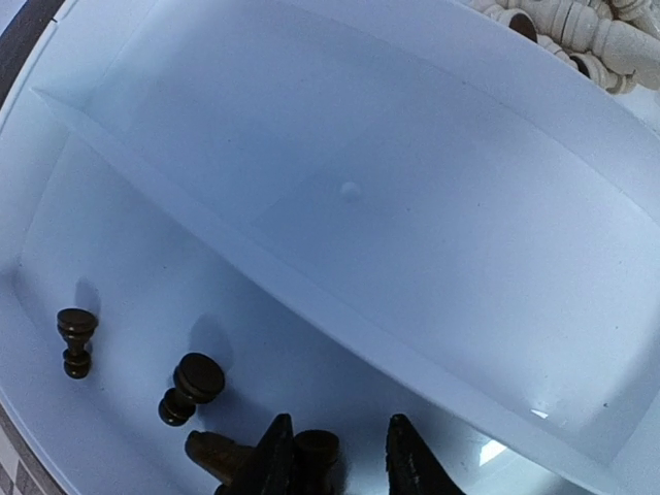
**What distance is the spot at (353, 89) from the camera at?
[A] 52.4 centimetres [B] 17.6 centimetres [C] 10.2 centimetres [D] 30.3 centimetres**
C

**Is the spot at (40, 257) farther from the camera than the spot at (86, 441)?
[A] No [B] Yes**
B

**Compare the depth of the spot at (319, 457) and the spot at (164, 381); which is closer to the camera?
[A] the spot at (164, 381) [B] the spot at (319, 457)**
B

